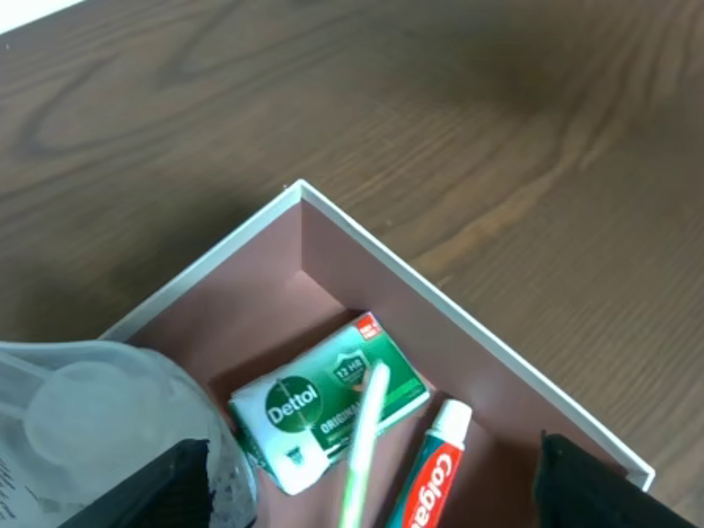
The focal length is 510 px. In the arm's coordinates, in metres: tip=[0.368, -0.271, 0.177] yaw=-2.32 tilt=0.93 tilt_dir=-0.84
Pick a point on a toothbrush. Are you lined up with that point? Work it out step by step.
Toothbrush: pixel (360, 458)
Where the gripper would land, going straight down: (315, 514)
Gap right in the picture ≈ 0.019 m
Gap up in the picture ≈ 0.023 m
Picture right, in the arm's axes = (cos(yaw), sin(yaw)) = (cos(-2.32), sin(-2.32)) = (-0.681, -0.732)
Picture up, in the arm's axes = (-sin(yaw), cos(yaw)) = (0.732, -0.681)
Move = gap right × picture right + gap up × picture up = 0.019 × (-0.681, -0.732) + 0.023 × (0.732, -0.681) = (0.004, -0.030) m
Goal = tip + move = (0.368, -0.271) + (0.004, -0.030) = (0.372, -0.301) m
Length of the move = √(0.004² + (-0.030)²) = 0.030 m
Lined up (within 0.02 m)? 0.030 ≥ 0.02, so no
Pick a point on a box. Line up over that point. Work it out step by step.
Box: pixel (300, 269)
Where the gripper would land, going straight down: (315, 514)
Gap right in the picture ≈ -0.016 m
Gap up in the picture ≈ 0.136 m
Picture right, in the arm's axes = (cos(yaw), sin(yaw)) = (cos(-2.32), sin(-2.32)) = (-0.681, -0.732)
Picture up, in the arm's axes = (-sin(yaw), cos(yaw)) = (0.732, -0.681)
Move = gap right × picture right + gap up × picture up = -0.016 × (-0.681, -0.732) + 0.136 × (0.732, -0.681) = (0.110, -0.081) m
Goal = tip + move = (0.368, -0.271) + (0.110, -0.081) = (0.478, -0.352) m
Length of the move = √(0.110² + (-0.081)²) = 0.137 m
Lined up before the move (within 0.02 m)? 0.137 ≥ 0.02, so no
